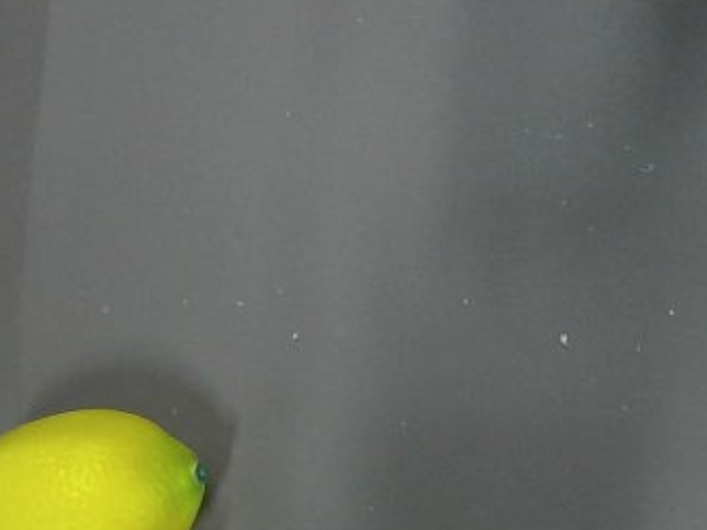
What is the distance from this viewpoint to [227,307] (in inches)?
14.83

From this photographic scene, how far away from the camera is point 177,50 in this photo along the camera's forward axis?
0.391 metres

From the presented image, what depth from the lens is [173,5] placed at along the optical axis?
39.3 cm

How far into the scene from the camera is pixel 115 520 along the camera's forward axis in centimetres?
33.0

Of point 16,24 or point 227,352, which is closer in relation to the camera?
point 227,352

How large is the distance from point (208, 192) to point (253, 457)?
10.0cm

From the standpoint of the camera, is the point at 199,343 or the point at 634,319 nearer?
the point at 634,319

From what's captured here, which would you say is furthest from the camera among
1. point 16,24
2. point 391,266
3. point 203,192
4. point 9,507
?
point 16,24

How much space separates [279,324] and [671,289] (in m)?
0.141

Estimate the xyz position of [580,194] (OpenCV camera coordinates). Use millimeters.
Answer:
(79, -24, 340)

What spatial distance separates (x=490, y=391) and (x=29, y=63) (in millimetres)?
227

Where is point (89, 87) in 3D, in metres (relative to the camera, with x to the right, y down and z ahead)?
(-0.104, -0.071, 0.402)

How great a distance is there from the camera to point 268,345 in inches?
14.60

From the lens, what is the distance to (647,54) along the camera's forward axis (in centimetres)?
33.6

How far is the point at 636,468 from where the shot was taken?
328mm

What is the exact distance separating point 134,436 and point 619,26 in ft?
0.713

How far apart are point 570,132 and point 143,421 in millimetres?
179

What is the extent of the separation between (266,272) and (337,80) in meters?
0.076

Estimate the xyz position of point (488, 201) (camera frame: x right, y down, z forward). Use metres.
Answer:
(0.048, -0.023, 0.350)

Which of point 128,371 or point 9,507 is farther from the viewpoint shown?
point 128,371

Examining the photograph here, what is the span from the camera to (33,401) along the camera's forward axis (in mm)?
398

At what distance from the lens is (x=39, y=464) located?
1.096 feet

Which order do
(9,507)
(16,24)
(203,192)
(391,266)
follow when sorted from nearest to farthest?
(9,507), (391,266), (203,192), (16,24)
